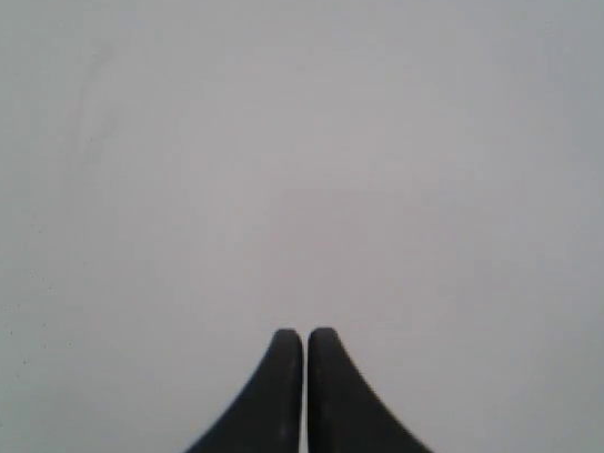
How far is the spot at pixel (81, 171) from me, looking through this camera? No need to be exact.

That's 71 centimetres.

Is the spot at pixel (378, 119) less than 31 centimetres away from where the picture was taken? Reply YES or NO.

NO.

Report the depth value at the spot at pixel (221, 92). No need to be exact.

Its depth is about 70 centimetres.

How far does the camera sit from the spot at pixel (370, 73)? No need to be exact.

Estimated at 68 centimetres.

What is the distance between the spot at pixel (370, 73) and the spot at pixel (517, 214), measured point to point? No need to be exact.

It's about 24 centimetres.

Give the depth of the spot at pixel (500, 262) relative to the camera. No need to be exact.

Looks like 61 centimetres.

